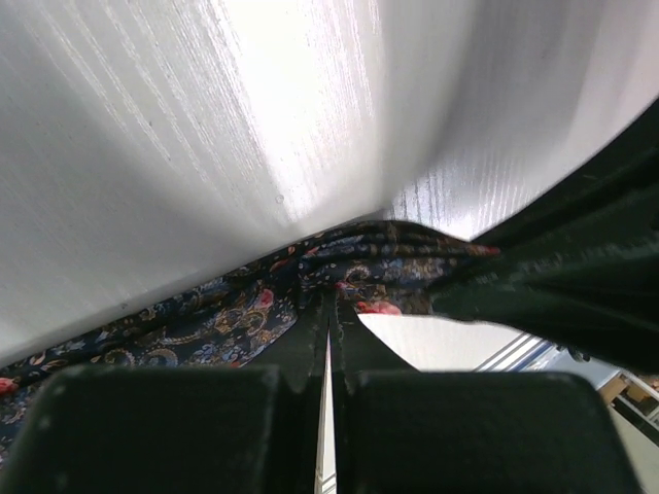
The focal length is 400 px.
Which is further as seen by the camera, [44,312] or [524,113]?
[524,113]

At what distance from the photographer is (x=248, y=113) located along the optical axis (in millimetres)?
103

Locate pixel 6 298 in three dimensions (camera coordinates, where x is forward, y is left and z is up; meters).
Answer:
(0.098, 0.080, -0.012)

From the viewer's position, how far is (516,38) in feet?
0.448

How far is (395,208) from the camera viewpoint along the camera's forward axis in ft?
0.516

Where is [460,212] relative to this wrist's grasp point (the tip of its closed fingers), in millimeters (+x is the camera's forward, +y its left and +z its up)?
(33, -60, 35)

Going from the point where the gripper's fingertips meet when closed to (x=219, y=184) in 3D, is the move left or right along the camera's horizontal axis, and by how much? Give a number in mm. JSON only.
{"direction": "left", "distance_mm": 29}

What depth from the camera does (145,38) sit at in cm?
8.2

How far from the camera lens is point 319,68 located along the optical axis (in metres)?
0.105

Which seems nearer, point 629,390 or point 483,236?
point 483,236

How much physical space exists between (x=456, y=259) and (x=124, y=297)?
114mm

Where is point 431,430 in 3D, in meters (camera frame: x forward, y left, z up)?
(0.031, -0.008, -0.014)

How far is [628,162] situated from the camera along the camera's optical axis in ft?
0.413

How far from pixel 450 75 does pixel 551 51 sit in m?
0.051

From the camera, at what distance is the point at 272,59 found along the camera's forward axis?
0.098 metres

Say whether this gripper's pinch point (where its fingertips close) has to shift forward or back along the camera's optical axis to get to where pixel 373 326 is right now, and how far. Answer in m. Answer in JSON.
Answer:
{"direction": "forward", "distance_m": 0.046}

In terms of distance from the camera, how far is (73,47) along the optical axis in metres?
0.076

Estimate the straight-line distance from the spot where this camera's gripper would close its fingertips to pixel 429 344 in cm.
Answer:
12.6

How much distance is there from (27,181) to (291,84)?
2.54 inches

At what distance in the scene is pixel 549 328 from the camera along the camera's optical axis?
151mm

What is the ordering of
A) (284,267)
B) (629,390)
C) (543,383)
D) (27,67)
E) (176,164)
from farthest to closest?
(629,390), (284,267), (176,164), (27,67), (543,383)

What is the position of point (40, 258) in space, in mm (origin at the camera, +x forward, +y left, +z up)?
(97, 71, -2)

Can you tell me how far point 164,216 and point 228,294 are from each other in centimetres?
3.4

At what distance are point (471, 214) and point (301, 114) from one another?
10.8 centimetres

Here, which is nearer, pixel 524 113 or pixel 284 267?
pixel 284 267

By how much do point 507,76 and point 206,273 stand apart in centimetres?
12.7

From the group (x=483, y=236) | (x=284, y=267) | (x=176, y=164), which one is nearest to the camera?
(x=176, y=164)
